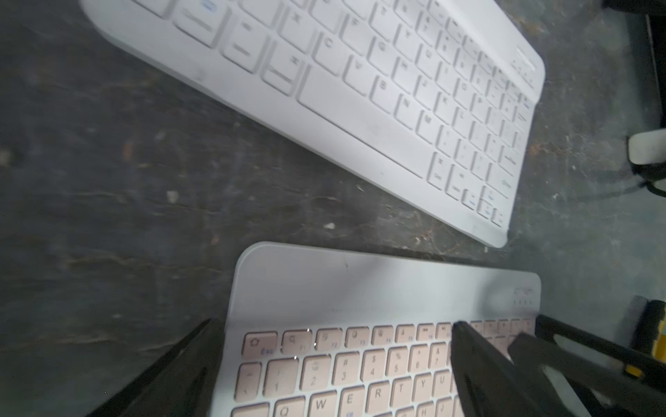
Let me know the depth of the spot at [526, 97]. No need to be exact. -> 186 millimeters
Let me know the depth of the white keypad at [360, 90]. No need to be exact. -> 125 millimeters
Let me know the depth of the spot at [104, 376]. No need to be exact. -> 85 millimeters
